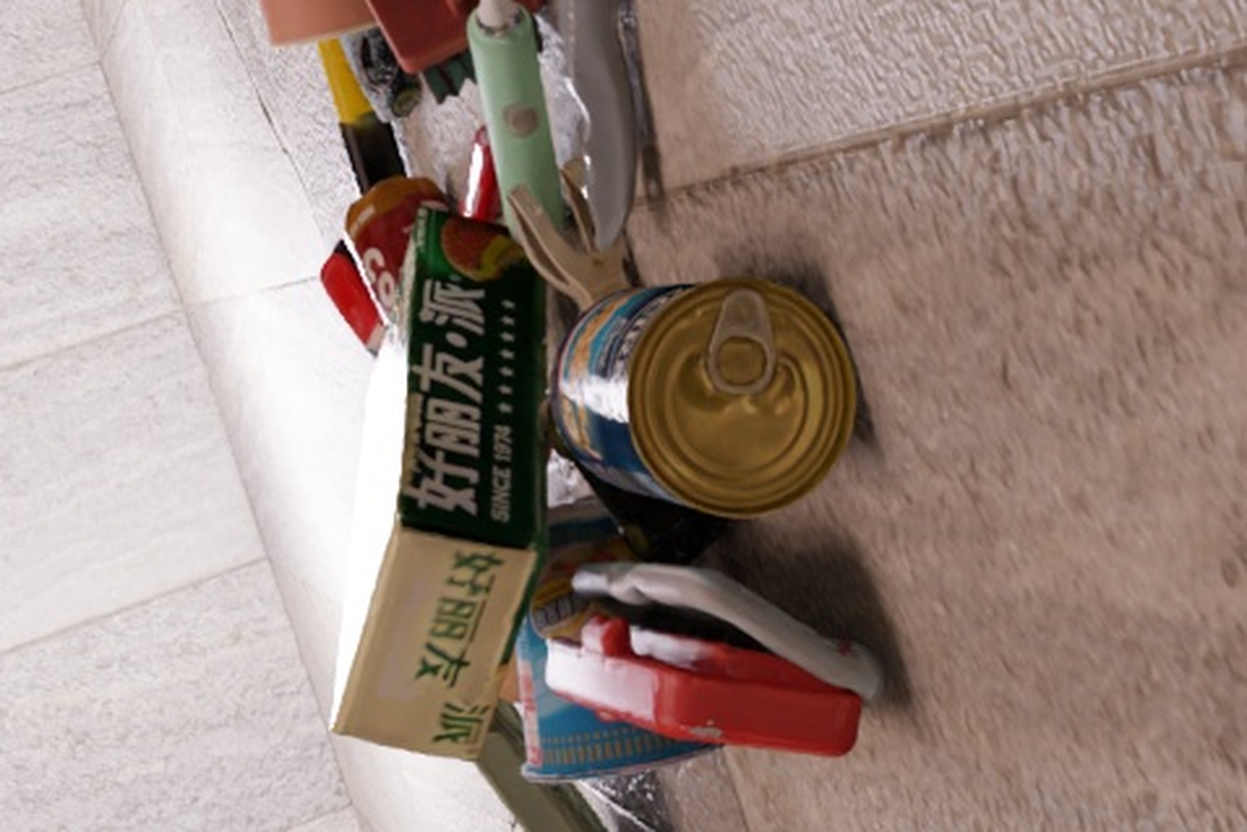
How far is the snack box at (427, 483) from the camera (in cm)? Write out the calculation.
Endpoints: (483, 223), (423, 754)
Real size: about 22.4 cm
Size in pixels = sqrt((483 - 423)^2 + (754 - 223)^2) = 534 px
Focal length: about 2390 px
Distance = focal length * real size / size in pixels = 2390 * 22.4 / 534 = 100.3 cm
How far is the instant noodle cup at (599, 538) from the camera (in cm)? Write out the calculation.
Endpoints: (552, 507), (645, 771)
Real size: about 12.0 cm
Size in pixels = sqrt((645 - 552)^2 + (771 - 507)^2) = 280 px
Distance = focal length * real size / size in pixels = 2390 * 12.0 / 280 = 102.4 cm
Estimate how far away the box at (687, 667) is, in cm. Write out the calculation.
Endpoints: (544, 637), (858, 735)
Real size: about 12.2 cm
Size in pixels = sqrt((858 - 544)^2 + (735 - 637)^2) = 329 px
Distance = focal length * real size / size in pixels = 2390 * 12.2 / 329 = 88.6 cm
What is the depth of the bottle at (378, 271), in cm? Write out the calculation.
Endpoints: (321, 284), (496, 196)
Real size: about 10.0 cm
Size in pixels = sqrt((496 - 321)^2 + (284 - 196)^2) = 196 px
Distance = focal length * real size / size in pixels = 2390 * 10.0 / 196 = 121.9 cm
